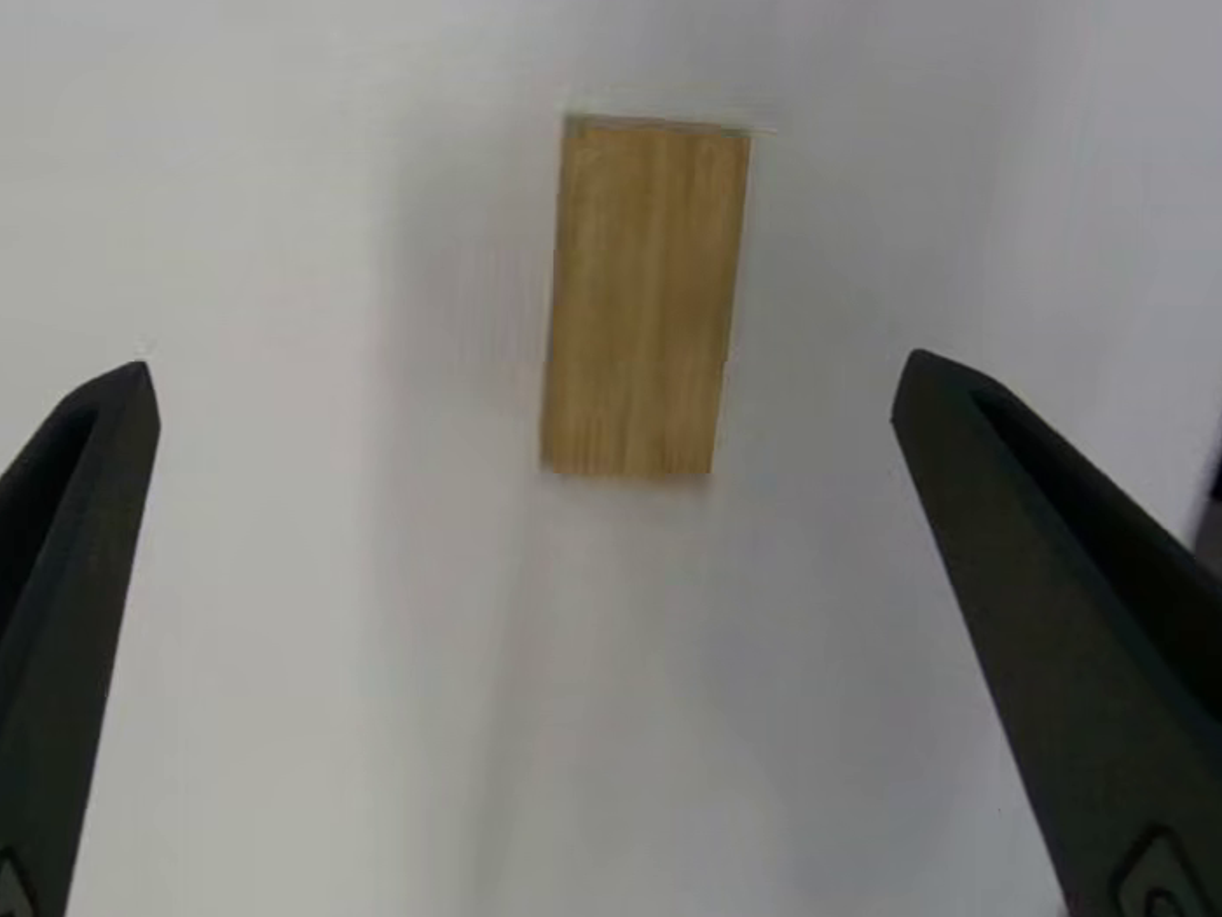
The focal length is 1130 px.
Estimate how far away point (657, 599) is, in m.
0.23
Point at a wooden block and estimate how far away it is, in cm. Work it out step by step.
Position in the image: (646, 172)
Edges: (630, 475), (658, 121)
Apparent size = sqrt((658 - 630)^2 + (475 - 121)^2) = 355 px
True size: about 5.8 cm
Depth = focal length * true size / apparent size = 1130 * 5.8 / 355 = 18.5 cm
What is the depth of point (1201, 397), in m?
0.21
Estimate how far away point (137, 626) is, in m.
0.24
